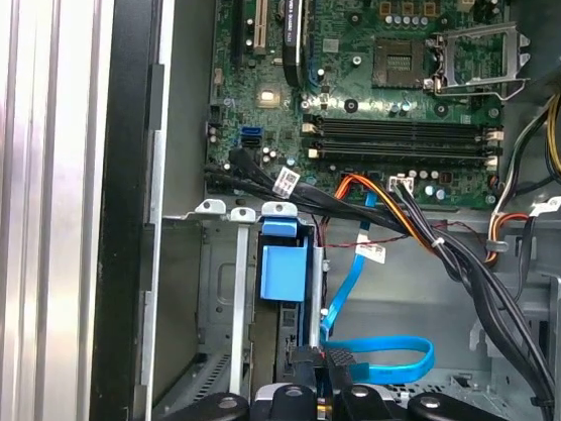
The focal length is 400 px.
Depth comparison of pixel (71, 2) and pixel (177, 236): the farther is pixel (71, 2).
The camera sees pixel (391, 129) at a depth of 32.5 cm.
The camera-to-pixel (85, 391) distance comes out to 36.9 cm.
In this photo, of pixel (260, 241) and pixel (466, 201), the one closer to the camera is pixel (260, 241).
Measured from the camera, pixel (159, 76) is 19.2 cm away.
